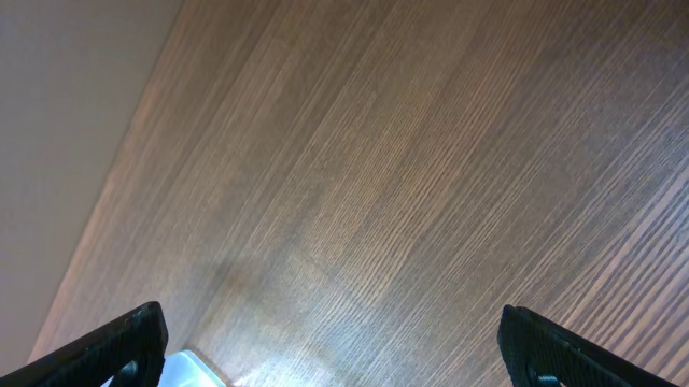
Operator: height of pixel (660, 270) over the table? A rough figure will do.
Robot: Approximately 0 inches
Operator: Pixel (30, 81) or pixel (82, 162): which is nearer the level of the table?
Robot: Pixel (82, 162)
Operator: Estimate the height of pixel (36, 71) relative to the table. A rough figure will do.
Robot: Approximately 4 inches
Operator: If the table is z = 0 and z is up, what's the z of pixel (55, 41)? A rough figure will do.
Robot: Approximately 4 inches
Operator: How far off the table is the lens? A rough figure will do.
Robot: Approximately 12 inches
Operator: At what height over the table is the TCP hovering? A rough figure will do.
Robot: Approximately 8 inches
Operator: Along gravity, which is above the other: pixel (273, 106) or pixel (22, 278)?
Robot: Pixel (22, 278)
